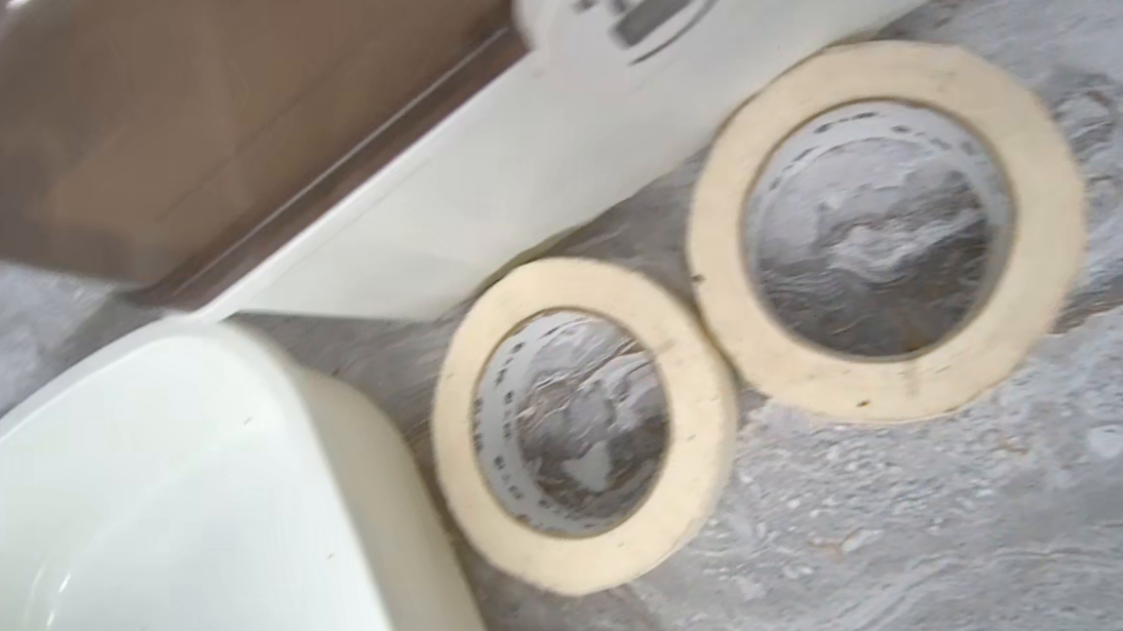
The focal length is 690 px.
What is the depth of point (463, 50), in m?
0.158
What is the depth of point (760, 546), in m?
0.258
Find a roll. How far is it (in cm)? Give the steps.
Location: (907, 74)
Opposite edges: (783, 74), (986, 389)
Size in the image = sqrt((986 - 783)**2 + (389 - 74)**2) = 375 px
Physical size ~ 11.4 cm
Distance from the camera = focal length * physical size / size in the image = 690 * 11.4 / 375 = 21.0 cm
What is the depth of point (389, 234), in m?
0.213
